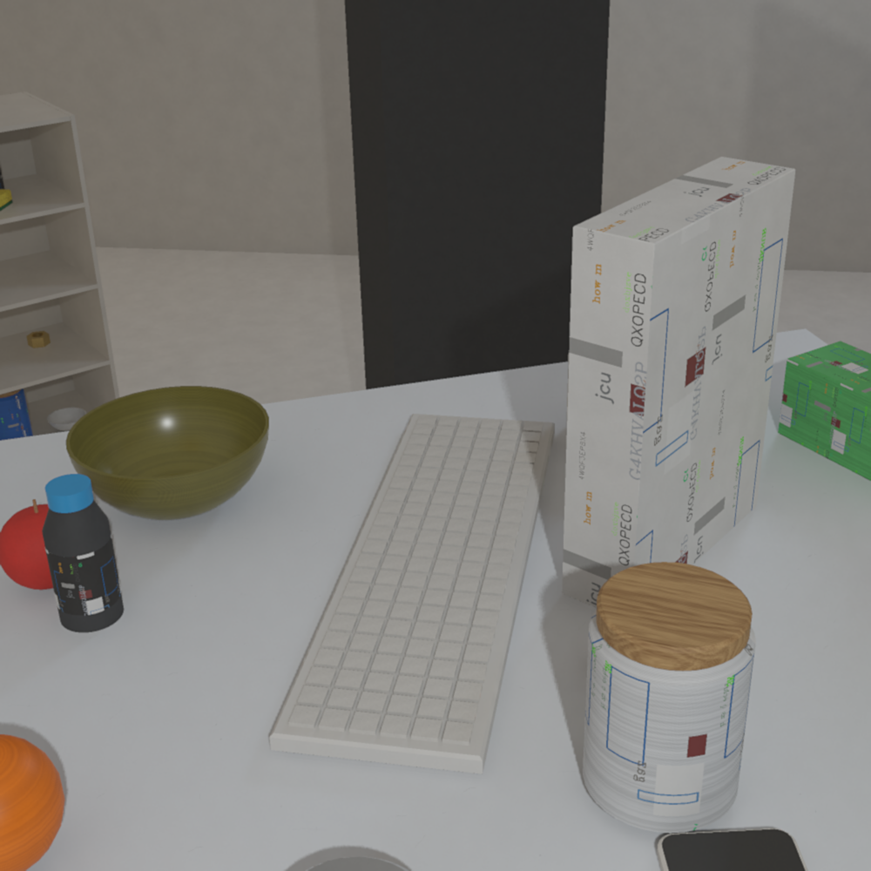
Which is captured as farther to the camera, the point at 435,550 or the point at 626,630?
the point at 435,550

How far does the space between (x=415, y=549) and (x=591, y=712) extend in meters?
0.264

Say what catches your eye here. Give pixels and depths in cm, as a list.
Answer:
- jar [667,696]: 63.1 cm
- box [671,367]: 78.9 cm

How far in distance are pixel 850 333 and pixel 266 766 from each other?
286.1 centimetres

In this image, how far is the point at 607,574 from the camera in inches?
33.46

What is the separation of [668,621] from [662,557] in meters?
0.226

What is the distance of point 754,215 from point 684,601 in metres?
0.300

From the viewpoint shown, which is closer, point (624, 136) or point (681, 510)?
point (681, 510)

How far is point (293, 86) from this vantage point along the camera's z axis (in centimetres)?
369.5

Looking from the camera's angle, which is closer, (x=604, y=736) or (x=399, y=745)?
(x=604, y=736)

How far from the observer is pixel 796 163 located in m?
3.565

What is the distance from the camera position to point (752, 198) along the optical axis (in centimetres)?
81.3

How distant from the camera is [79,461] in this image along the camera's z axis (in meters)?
0.947

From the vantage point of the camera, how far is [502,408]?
3.778 ft

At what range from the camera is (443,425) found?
108.8cm

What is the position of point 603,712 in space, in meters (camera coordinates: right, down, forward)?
(0.091, 0.149, 0.663)

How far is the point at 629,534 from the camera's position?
32.41 inches

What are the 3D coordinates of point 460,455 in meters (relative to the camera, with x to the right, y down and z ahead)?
(0.021, 0.017, 1.038)
